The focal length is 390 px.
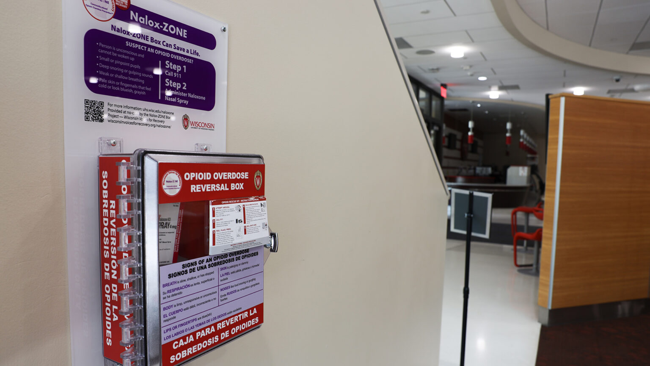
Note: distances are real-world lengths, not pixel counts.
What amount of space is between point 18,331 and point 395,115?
1.15 meters

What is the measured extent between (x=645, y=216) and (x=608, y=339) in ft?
4.26

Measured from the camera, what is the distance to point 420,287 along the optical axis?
167 cm

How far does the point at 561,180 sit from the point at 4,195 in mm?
3782

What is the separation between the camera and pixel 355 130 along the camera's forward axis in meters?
1.09

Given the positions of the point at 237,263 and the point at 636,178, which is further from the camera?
the point at 636,178

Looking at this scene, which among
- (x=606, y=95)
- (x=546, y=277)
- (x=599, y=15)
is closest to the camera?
(x=546, y=277)

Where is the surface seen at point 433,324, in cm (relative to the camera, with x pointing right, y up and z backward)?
(52, -68, -188)

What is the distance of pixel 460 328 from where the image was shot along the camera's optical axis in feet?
10.7

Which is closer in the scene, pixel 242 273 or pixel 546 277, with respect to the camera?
pixel 242 273

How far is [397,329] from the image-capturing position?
145 cm

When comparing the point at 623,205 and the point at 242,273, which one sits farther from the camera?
the point at 623,205

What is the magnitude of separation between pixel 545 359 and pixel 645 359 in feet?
2.27

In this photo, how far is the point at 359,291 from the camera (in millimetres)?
1172

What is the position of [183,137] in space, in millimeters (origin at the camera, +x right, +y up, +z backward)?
(-217, 70, -598)

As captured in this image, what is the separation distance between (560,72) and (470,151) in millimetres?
11490

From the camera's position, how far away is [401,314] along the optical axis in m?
1.48

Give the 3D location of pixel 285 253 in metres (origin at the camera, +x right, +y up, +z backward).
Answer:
(-0.09, -0.15, -0.85)

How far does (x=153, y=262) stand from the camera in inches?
18.7

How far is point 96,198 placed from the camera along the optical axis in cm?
50

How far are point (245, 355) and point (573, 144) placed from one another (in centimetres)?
353

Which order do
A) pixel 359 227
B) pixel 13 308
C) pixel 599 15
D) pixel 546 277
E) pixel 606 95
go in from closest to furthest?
pixel 13 308
pixel 359 227
pixel 546 277
pixel 599 15
pixel 606 95

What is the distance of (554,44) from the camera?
20.6ft
